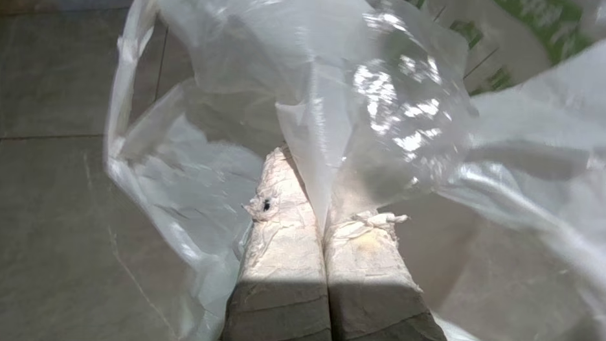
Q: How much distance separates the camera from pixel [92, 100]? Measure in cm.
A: The depth of pixel [92, 100] is 90.0 centimeters.
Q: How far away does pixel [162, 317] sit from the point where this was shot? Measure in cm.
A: The z-distance from the camera to pixel [162, 317] is 69.2 centimeters.
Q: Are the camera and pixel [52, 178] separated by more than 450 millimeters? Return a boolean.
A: true
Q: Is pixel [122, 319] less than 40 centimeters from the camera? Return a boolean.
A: false
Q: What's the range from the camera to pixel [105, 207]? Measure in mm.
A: Seen from the camera, pixel [105, 207] lies at a depth of 784 millimeters.
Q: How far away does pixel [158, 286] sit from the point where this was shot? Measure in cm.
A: Along the camera's viewing axis, pixel [158, 286] is 71.6 centimeters out.
